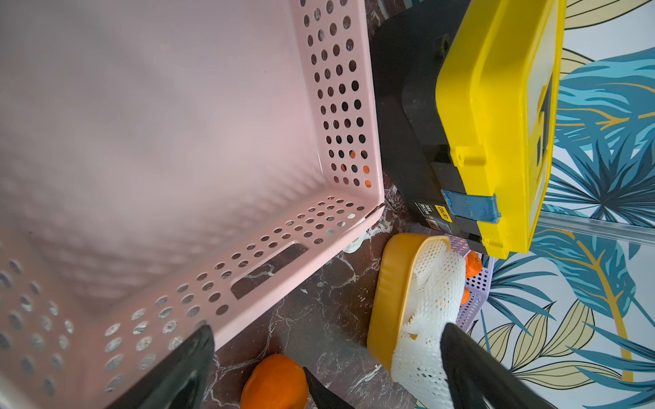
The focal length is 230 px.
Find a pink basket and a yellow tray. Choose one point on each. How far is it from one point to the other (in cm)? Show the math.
Pink basket: at (189, 151), depth: about 18.5 cm
Yellow tray: at (403, 247), depth: about 38.1 cm
Gap across the image: about 26.2 cm
Depth gap = 38.1 - 18.5 = 19.6 cm
Total distance = sqrt(gap across the image^2 + depth gap^2) = sqrt(26.2^2 + 19.6^2) = 32.7 cm
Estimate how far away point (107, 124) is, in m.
0.152
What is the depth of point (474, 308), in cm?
68.5
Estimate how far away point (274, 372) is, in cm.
25.2
